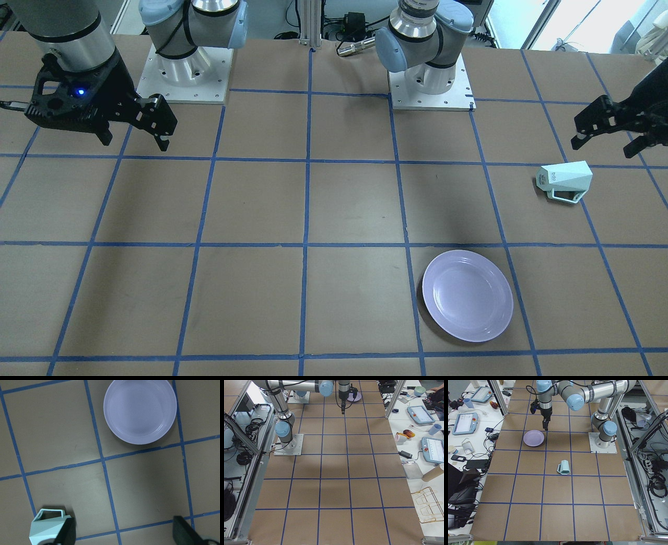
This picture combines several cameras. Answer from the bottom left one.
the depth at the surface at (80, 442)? Roughly 46.9 centimetres
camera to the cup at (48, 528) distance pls Roughly 43.8 centimetres
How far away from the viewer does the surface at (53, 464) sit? Roughly 47.6 centimetres
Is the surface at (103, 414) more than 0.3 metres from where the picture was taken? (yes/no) Yes
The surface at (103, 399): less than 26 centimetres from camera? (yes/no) No
